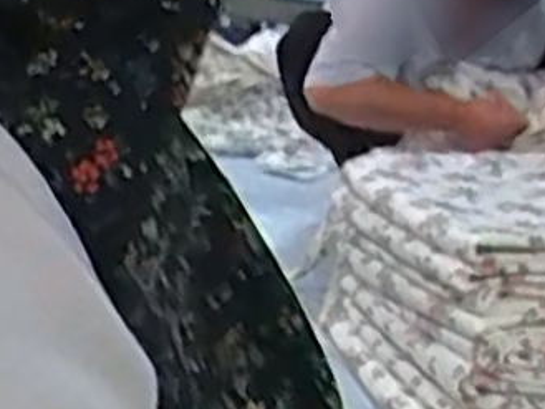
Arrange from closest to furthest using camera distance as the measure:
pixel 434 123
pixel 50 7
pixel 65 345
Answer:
pixel 65 345, pixel 50 7, pixel 434 123

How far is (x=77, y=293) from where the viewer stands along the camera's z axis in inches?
7.27

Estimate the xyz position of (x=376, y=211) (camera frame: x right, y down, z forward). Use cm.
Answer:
(11.6, 0.7, 118.6)

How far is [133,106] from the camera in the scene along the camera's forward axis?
0.696 feet

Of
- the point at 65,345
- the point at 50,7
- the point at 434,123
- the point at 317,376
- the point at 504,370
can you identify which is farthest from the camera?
the point at 434,123

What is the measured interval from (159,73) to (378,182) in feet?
3.37

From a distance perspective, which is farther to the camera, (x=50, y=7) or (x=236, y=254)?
(x=236, y=254)

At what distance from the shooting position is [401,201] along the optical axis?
1149 mm

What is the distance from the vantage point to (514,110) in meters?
1.61

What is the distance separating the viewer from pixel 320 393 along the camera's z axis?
1.016ft

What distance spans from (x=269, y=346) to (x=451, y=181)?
951mm

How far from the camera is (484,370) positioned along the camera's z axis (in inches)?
37.98

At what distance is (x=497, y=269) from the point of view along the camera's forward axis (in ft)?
3.14

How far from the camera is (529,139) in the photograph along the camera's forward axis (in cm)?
152.6

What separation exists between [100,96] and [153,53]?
1.4 centimetres

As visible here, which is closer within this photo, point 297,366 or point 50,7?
point 50,7

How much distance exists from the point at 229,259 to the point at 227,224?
0.49 inches

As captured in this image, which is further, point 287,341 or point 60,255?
point 287,341

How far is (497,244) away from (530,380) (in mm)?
129

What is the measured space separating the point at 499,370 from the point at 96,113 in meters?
0.81

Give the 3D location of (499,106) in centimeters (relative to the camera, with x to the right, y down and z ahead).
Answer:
(34.5, -14.9, 160.6)

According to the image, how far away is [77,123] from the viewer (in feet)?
0.68

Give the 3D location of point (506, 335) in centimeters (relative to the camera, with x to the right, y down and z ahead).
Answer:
(21.3, 12.0, 96.3)
